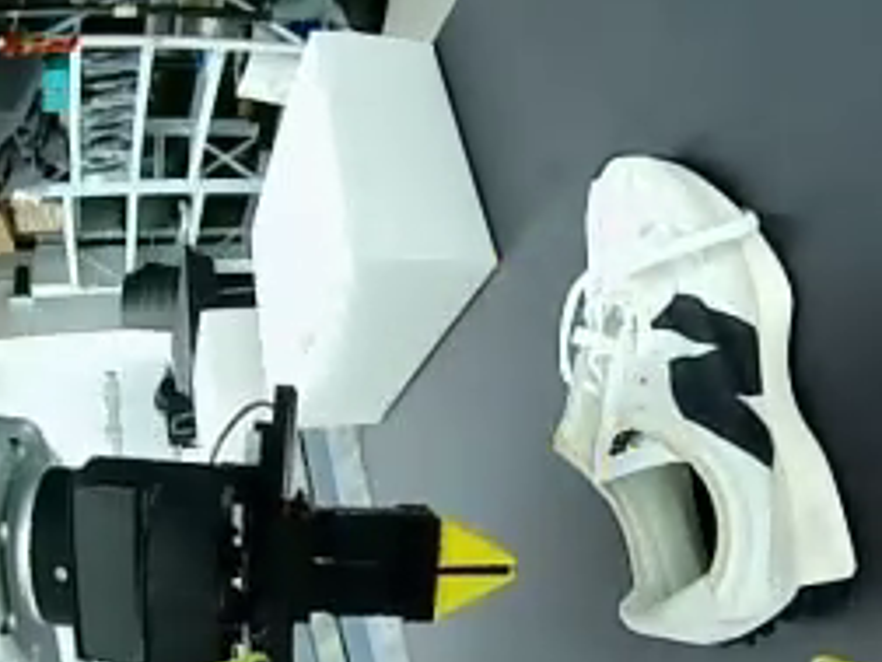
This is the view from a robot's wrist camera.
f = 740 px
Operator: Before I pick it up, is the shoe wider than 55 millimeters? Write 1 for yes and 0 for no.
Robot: 1
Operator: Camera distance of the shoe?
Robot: 349 millimeters
